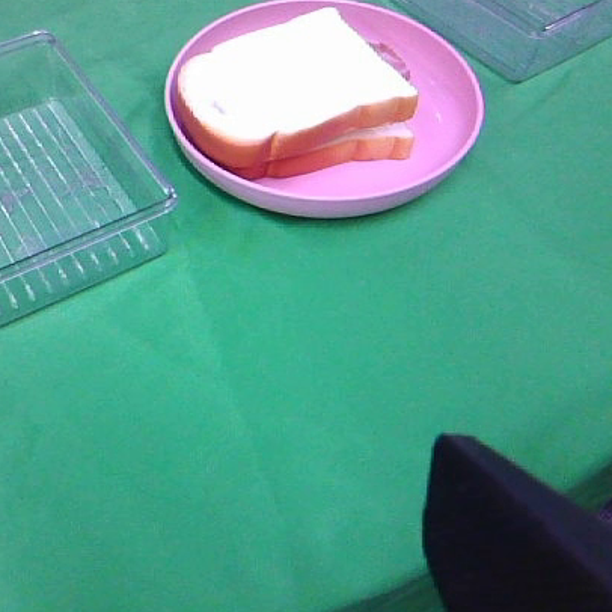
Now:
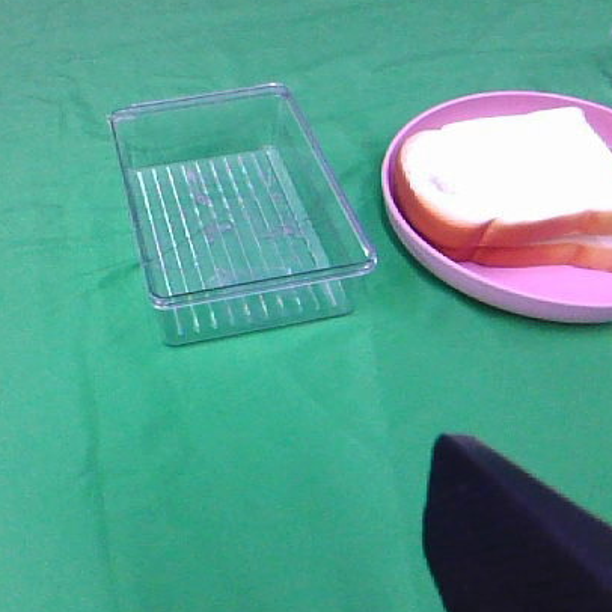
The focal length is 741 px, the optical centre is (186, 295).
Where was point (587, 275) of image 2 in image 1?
[370, 166]
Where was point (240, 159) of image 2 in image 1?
[22, 117]
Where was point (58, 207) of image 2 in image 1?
out of view
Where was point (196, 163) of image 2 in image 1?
out of view
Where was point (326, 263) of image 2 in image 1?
[131, 207]
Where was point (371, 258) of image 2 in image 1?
[171, 195]
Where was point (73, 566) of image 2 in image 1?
out of view
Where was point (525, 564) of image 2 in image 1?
on the gripper
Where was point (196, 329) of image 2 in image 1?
[14, 305]
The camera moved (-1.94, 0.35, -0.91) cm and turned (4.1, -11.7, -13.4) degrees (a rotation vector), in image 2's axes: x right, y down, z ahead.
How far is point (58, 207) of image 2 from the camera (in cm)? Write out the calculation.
Match in image 1: out of view, so can't triangulate
Depth by eye ≈ 53.8 cm
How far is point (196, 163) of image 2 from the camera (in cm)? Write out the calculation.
Match in image 1: out of view, so can't triangulate
Depth by eye ≈ 56.5 cm
